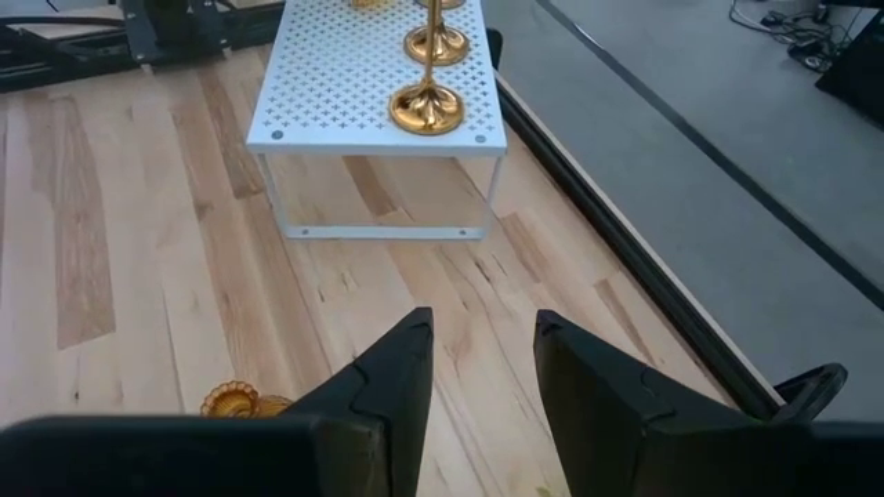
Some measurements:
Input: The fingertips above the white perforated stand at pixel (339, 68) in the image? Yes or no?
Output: no
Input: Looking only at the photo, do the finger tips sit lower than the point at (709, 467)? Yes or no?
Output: no
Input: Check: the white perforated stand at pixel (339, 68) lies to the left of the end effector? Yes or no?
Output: yes
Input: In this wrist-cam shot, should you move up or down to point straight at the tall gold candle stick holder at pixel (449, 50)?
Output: up
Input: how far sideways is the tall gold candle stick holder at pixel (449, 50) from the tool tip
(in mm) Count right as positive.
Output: -4
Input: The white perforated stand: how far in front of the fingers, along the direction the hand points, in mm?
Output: 369
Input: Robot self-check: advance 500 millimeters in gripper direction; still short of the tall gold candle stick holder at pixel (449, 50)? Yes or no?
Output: no
